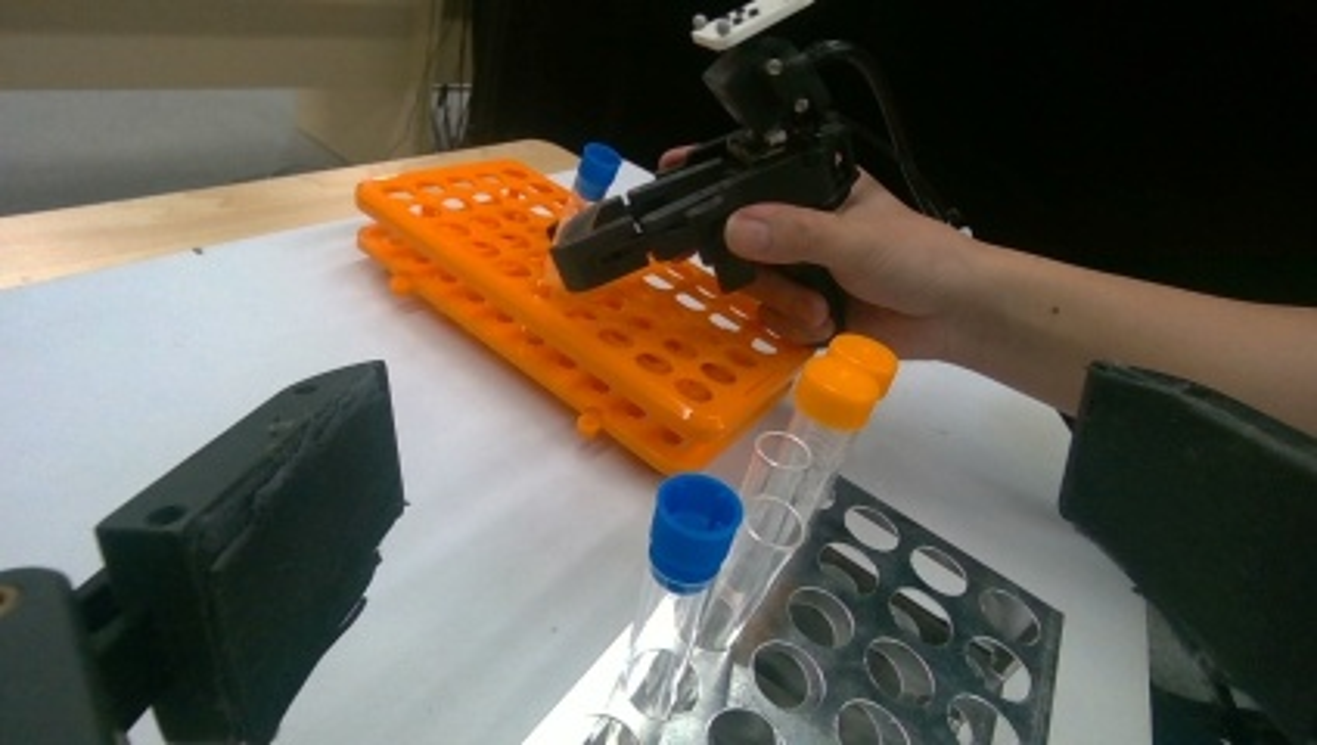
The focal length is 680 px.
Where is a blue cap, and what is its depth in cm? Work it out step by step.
Pixel: (697, 510)
Edge pixels: (678, 592), (707, 477)
Span in the image = √((707 − 678)² + (592 − 477)²) = 119 px
True span ≈ 2.2 cm
Distance from the camera = focal length × true span ÷ span in the image = 680 × 2.2 ÷ 119 = 12.6 cm
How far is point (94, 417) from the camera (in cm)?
25.8
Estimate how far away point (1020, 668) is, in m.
0.190
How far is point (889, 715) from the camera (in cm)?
16.6
